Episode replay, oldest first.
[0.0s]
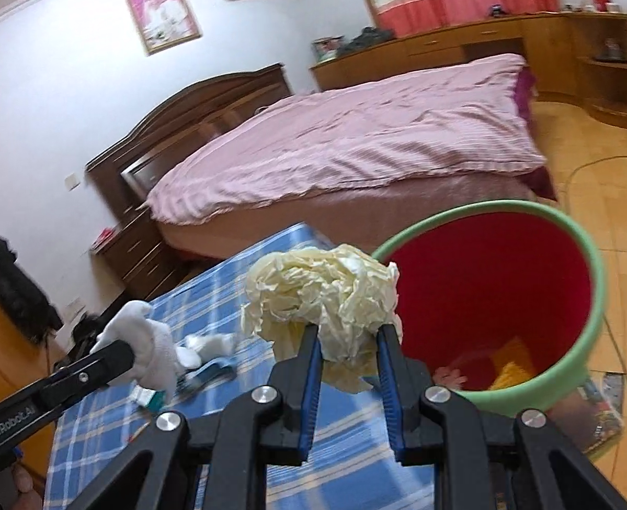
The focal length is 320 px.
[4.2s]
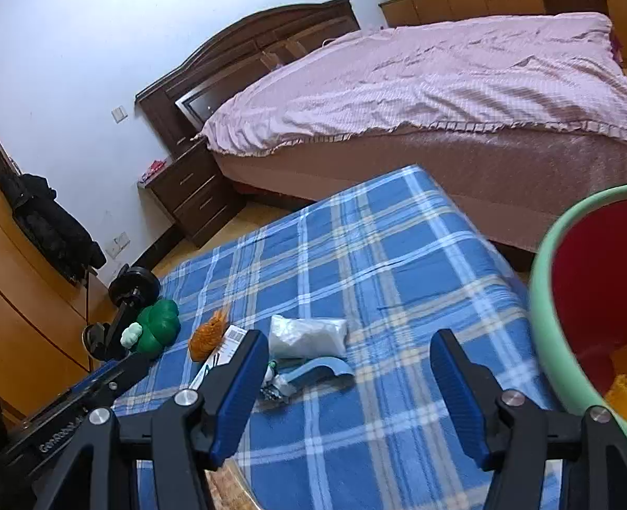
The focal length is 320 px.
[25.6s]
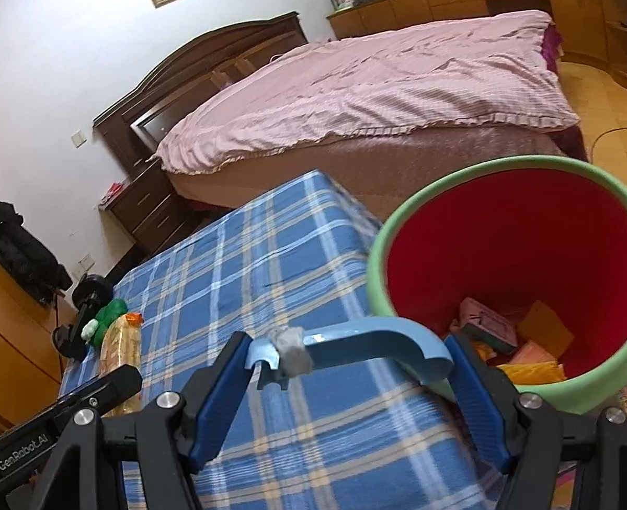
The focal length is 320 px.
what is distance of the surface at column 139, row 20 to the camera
1604 mm
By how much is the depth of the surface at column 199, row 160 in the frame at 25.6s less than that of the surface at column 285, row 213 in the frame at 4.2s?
232 mm
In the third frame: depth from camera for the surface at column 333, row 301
284 mm
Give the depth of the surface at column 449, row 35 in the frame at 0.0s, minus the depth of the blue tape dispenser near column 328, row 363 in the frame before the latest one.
1959 mm
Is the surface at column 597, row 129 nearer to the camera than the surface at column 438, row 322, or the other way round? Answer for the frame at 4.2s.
the surface at column 438, row 322
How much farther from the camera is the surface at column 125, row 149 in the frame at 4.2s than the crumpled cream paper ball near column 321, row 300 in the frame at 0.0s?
1597 mm
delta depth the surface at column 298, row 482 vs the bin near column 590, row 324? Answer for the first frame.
36 mm
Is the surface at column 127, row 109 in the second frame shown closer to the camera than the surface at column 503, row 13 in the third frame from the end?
yes
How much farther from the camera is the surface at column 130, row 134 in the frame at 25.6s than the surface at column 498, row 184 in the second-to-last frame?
1187 mm
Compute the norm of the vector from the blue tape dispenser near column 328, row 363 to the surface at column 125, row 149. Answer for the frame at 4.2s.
2053 mm
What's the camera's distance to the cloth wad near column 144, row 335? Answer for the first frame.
168 mm
